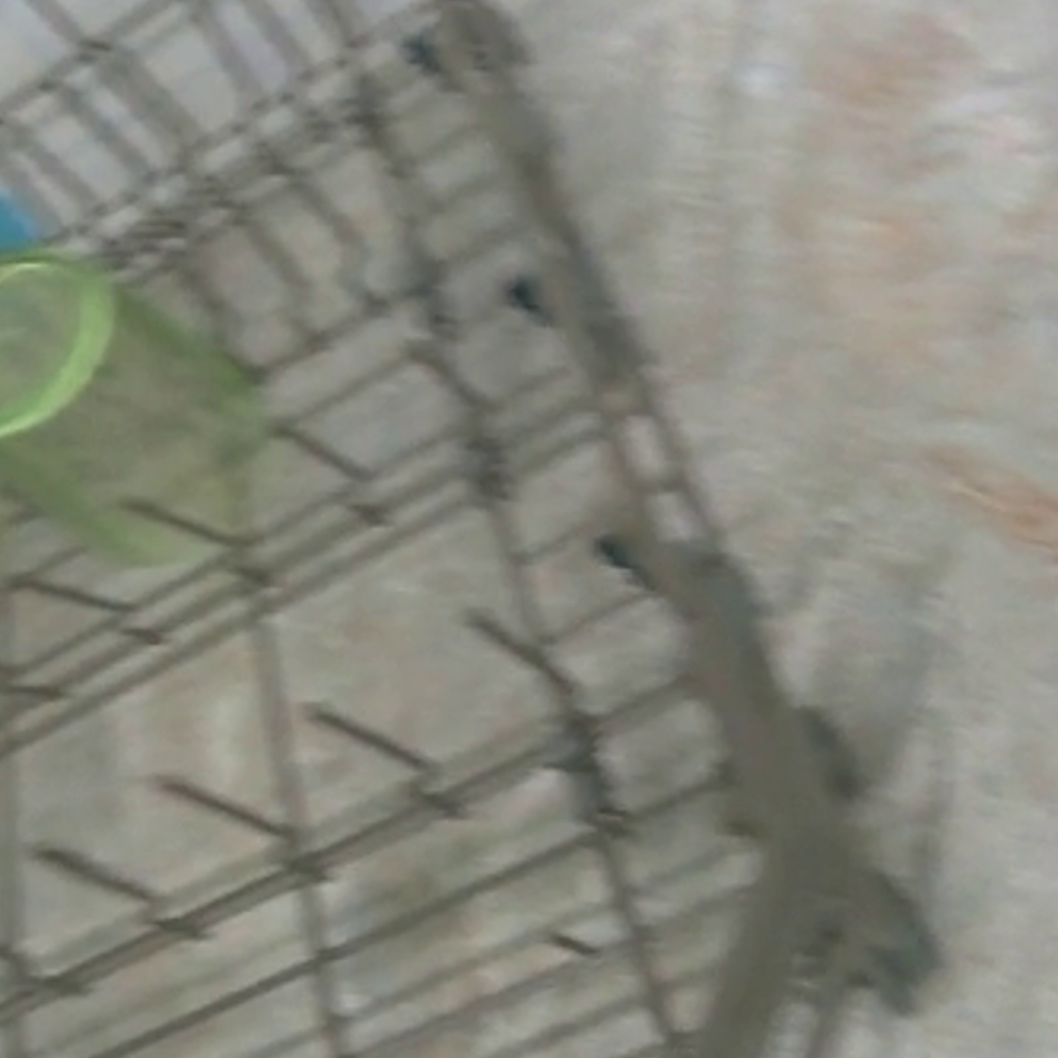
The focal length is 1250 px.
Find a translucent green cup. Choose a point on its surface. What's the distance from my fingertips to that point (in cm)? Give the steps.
Where the fingertips would meet: at (563, 974), depth ≈ 9.5 cm
Translucent green cup: at (112, 414), depth ≈ 37.0 cm
Forward = object depth - fingertip depth = 37.0 - 9.5 = 27.5 cm
Right of the fingertips ≈ -12.8 cm
Down from the fingertips ≈ -6.6 cm
Distance = √(forward² + right² + down²) = √(27.5² + (-12.8)² + (-6.6)²) = 31.0 cm
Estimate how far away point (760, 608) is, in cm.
36.8
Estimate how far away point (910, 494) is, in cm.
36.4
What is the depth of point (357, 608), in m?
0.43
